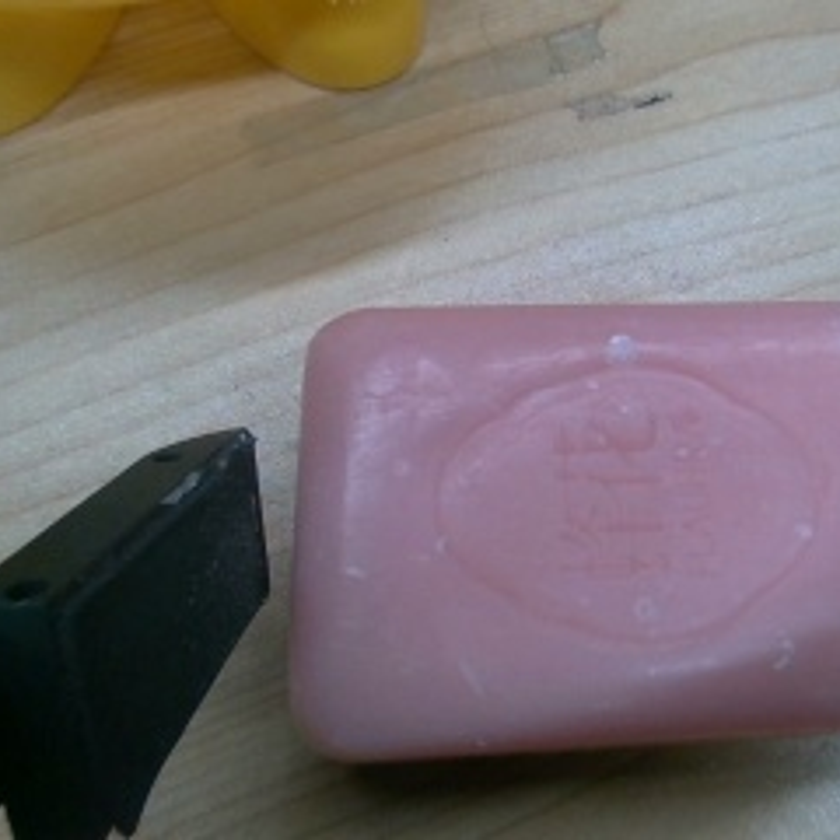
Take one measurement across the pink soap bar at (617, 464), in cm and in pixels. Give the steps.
Real span ≈ 4.9 cm
Endpoints: (611, 309), (629, 743)
Span in pixels = √((629 − 611)² + (743 − 309)²) = 434 px
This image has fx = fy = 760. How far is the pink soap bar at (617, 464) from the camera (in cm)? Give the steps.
Distance = focal length × real span / span in pixels = 760 × 4.9 / 434 = 8.6 cm
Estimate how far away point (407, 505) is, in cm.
8.5
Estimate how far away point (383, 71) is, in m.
0.130
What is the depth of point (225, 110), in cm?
13.0
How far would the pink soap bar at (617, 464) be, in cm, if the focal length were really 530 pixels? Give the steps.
Distance = focal length × real span / span in pixels = 530 × 4.9 / 434 = 6.0 cm
